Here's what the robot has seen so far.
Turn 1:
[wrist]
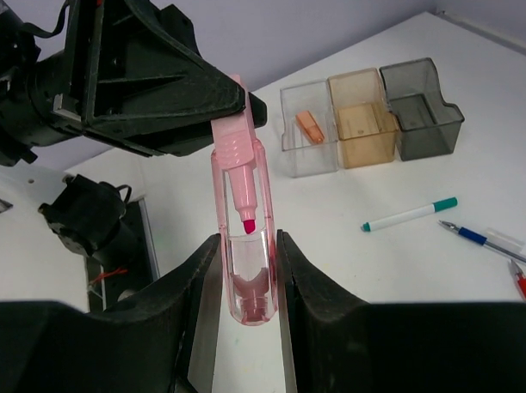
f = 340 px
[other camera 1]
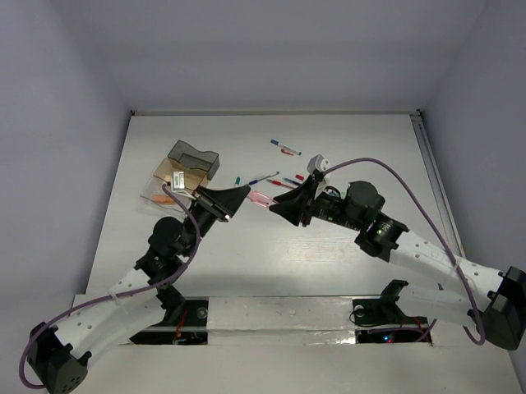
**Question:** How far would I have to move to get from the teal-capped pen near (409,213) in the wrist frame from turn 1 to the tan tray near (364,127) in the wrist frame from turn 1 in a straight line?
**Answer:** 0.183 m

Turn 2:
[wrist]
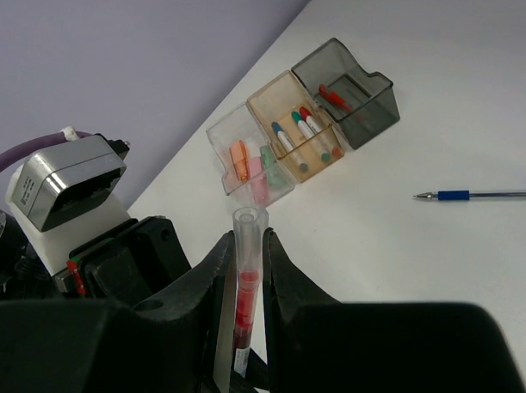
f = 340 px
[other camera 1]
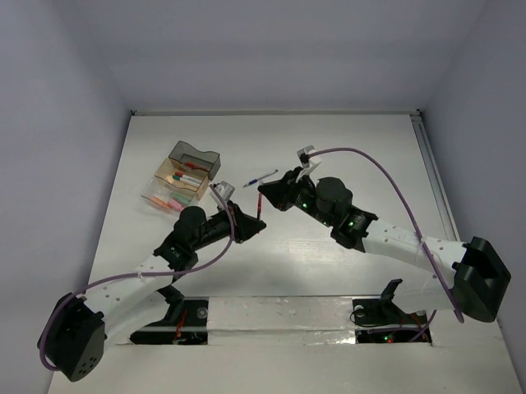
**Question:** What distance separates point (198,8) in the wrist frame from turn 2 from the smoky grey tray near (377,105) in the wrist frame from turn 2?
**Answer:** 0.398 m

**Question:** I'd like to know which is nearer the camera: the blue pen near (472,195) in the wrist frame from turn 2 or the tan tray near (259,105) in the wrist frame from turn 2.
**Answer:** The blue pen

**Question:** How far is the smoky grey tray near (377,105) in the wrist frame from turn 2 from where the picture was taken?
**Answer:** 0.410 m

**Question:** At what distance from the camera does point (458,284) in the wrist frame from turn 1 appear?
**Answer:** 0.373 m

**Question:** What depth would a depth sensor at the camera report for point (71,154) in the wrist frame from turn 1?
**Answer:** 0.691 m

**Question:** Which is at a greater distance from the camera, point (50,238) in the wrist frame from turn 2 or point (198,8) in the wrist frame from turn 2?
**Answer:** Point (198,8) in the wrist frame from turn 2

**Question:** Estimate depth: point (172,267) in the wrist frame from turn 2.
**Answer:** 0.208 m

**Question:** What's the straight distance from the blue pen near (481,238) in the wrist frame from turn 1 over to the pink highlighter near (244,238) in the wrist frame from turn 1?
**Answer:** 0.357 m

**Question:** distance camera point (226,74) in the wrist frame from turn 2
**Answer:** 0.699 m

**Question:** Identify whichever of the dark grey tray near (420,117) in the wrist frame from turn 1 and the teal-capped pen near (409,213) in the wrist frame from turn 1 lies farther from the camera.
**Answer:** The dark grey tray

